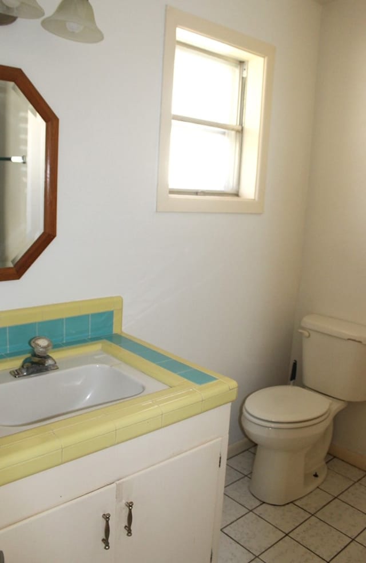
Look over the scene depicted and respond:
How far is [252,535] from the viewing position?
2072 mm

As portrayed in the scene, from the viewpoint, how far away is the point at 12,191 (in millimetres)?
1574

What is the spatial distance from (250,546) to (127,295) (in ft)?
3.82

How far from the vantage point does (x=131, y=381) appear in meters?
1.53

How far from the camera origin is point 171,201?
206 centimetres

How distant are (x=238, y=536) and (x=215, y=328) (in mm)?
934

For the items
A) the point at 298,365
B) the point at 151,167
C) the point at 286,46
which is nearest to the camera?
the point at 151,167

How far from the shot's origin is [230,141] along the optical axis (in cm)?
247

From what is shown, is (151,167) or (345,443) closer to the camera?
(151,167)

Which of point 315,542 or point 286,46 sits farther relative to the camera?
point 286,46

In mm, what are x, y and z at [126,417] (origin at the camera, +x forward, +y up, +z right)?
(1253, -355, -147)

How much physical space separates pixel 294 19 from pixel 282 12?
4.0 inches

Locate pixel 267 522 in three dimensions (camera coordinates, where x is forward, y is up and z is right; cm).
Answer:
(217, -108, 38)

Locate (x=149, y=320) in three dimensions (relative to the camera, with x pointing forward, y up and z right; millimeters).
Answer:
(2109, -169, -147)

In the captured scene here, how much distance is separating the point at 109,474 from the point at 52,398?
1.33ft

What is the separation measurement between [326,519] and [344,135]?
1.91 meters

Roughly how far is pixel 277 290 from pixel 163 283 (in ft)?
2.85

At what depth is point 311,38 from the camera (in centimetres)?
260

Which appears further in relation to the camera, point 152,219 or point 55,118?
point 152,219

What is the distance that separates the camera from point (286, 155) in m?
2.59

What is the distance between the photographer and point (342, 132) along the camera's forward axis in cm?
258

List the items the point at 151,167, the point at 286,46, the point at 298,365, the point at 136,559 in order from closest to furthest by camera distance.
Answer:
1. the point at 136,559
2. the point at 151,167
3. the point at 286,46
4. the point at 298,365

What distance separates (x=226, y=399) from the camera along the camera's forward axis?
1.50m
